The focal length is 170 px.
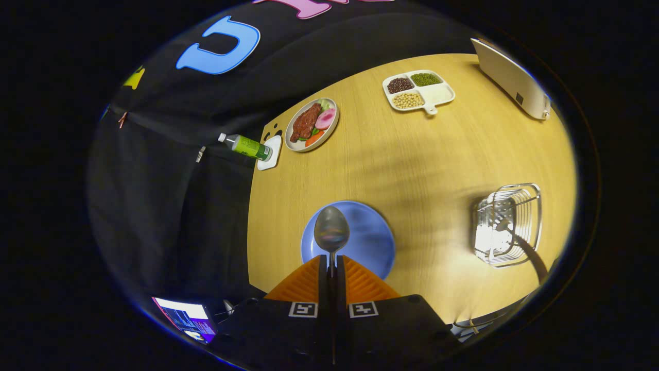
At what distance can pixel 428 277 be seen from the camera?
210mm

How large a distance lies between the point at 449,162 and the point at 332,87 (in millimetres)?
499

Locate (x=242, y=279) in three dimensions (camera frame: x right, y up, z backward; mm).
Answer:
(-552, -604, -781)

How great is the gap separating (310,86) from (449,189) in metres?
0.635

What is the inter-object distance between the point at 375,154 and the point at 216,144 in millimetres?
919

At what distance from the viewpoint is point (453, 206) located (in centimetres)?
21.5

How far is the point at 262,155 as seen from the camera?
0.555m

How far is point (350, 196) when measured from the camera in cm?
34.3

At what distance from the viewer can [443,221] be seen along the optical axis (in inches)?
8.73

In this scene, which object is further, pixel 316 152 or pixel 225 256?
pixel 225 256

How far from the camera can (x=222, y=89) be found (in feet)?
1.482

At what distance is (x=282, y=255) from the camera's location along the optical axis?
420 mm

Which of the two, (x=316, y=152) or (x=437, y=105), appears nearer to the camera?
(x=437, y=105)

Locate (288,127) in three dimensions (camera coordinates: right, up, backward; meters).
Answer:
(-0.151, 0.251, -0.517)

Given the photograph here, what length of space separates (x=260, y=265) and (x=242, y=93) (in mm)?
768

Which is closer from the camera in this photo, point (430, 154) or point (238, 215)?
point (430, 154)

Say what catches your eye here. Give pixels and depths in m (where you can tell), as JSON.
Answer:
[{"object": "pale wooden table", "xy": [438, 154], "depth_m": 0.247}, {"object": "green-labelled bottle", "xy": [245, 145], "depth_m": 0.493}, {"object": "dark-handled utensil", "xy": [537, 264]}, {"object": "grey metal spoon", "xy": [331, 234]}, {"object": "wire cutlery holder", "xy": [506, 224]}, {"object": "round blue plate", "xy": [370, 242], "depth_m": 0.283}]

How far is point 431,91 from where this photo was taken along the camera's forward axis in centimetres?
25.4
